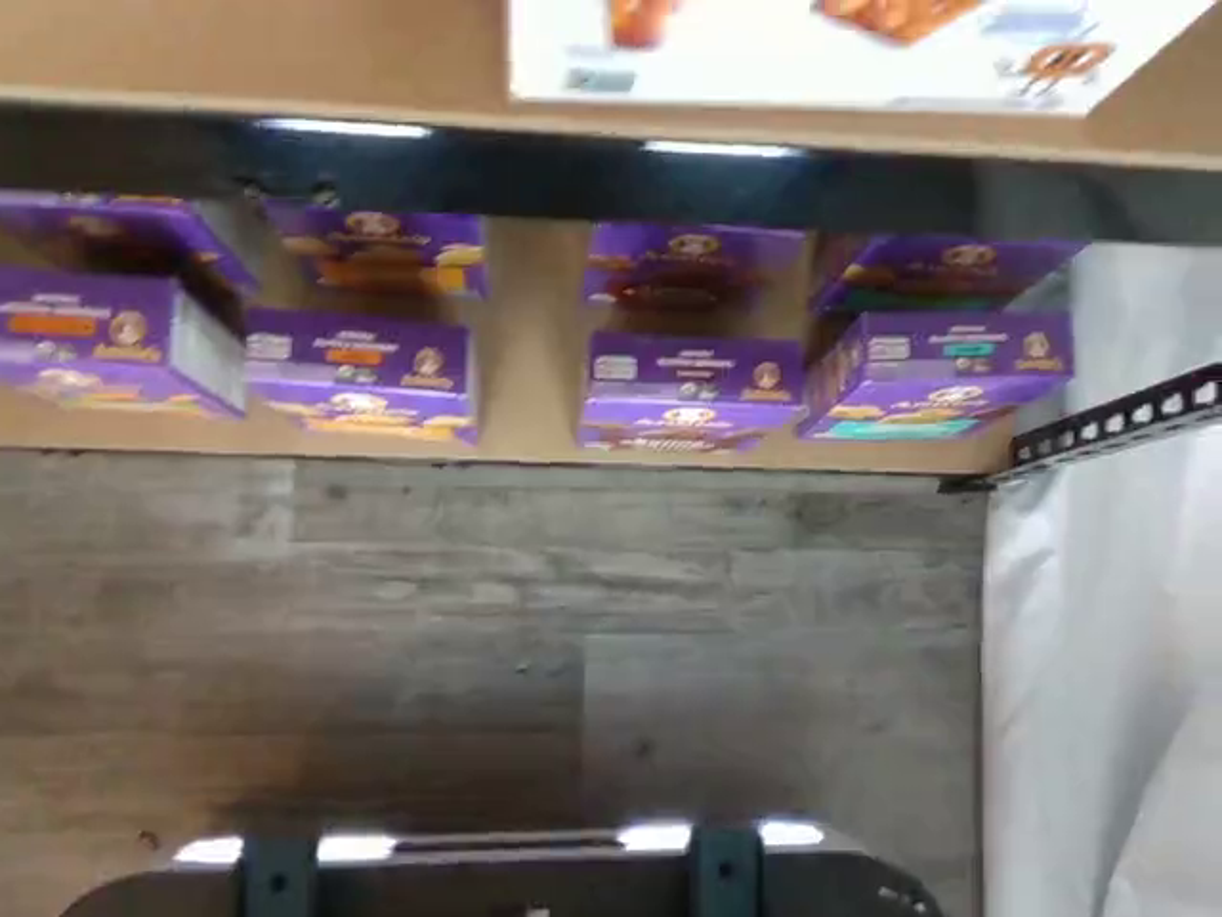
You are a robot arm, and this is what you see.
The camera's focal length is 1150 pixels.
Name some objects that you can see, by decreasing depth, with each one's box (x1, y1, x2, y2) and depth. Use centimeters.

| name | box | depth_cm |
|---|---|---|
| white plastic sheet | [983, 246, 1222, 917] | 94.3 |
| purple snack box | [813, 235, 1085, 313] | 83.1 |
| purple snack box | [584, 224, 804, 309] | 82.5 |
| purple snack box | [267, 204, 487, 298] | 81.8 |
| purple snack box | [0, 191, 258, 290] | 76.5 |
| purple snack box | [796, 313, 1073, 441] | 74.5 |
| purple snack box | [579, 332, 802, 453] | 73.0 |
| purple snack box | [246, 309, 477, 443] | 71.5 |
| purple snack box | [0, 267, 244, 416] | 70.3 |
| black perforated metal bracket | [980, 363, 1222, 485] | 69.9 |
| white snack box | [510, 0, 1214, 117] | 25.5 |

